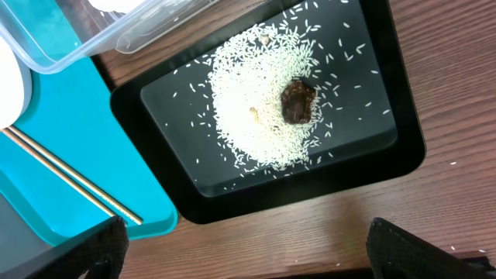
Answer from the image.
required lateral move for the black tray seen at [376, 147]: right
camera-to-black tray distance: 10in
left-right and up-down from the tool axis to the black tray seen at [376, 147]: 5in to the right; 2in down
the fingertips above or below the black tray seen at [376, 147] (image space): below
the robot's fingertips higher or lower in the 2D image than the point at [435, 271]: higher
